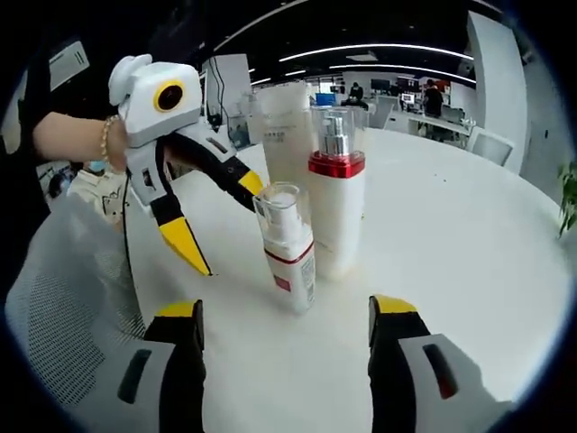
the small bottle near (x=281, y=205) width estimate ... 3.2cm.
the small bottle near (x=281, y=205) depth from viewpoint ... 10.5cm.
